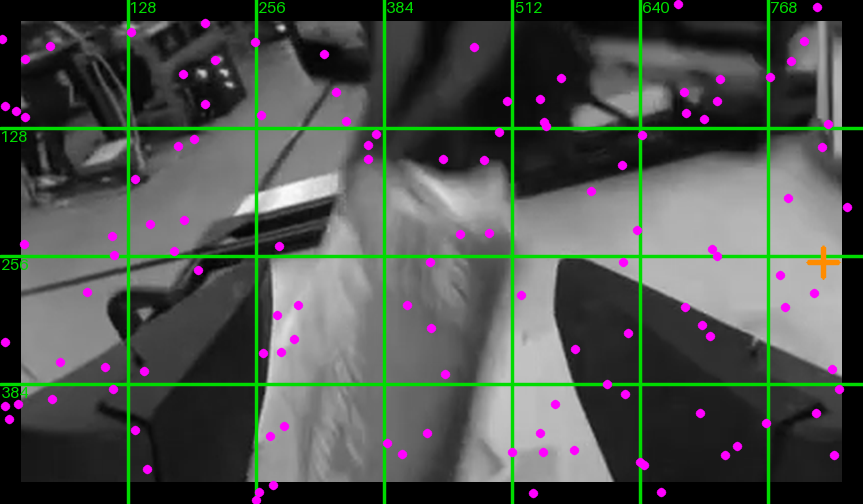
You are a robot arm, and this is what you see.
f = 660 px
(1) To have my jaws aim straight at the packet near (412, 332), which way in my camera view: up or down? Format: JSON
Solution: {"estimate": "down"}
